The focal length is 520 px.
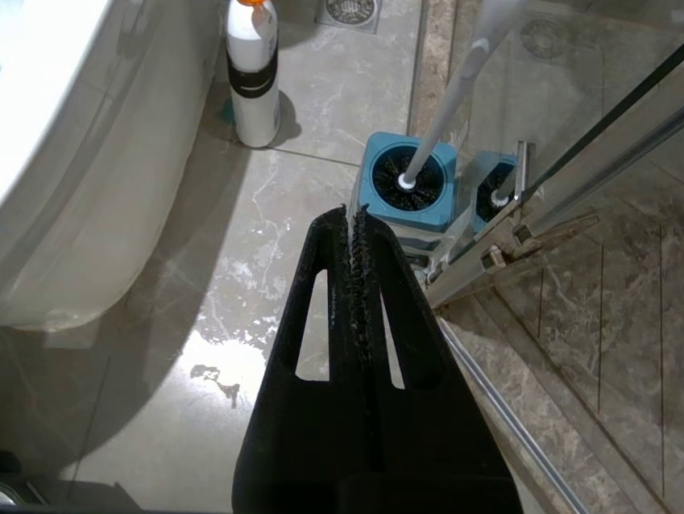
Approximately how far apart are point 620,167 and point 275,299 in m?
0.47

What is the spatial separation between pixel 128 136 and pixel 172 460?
1.260 feet

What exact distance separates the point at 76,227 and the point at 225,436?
31.0 cm

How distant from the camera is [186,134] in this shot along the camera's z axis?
2.300 ft

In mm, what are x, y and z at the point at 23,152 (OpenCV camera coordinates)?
(-188, -62, 288)

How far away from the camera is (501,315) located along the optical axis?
69.6 centimetres

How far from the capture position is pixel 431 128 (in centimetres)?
48.3

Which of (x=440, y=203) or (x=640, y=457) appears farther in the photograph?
(x=640, y=457)

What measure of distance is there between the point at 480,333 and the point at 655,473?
271mm

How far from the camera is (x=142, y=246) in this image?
25.45 inches

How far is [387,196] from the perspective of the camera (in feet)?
1.87

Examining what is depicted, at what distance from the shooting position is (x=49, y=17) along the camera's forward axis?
0.32 meters

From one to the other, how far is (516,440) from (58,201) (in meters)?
0.55

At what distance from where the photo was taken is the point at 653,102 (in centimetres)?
25.9

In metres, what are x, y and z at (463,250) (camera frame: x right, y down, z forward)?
(0.114, -0.006, 0.519)

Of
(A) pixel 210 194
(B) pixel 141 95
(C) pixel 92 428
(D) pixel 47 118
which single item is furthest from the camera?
(A) pixel 210 194

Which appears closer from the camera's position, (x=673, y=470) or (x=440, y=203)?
(x=440, y=203)

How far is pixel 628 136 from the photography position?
0.920 ft

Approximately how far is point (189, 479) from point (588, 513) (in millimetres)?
457

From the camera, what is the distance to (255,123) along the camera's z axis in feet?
2.23

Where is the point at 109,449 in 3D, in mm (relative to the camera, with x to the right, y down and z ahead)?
(-285, 234, 609)

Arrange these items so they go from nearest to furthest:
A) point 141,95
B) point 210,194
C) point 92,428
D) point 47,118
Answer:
point 47,118, point 141,95, point 92,428, point 210,194
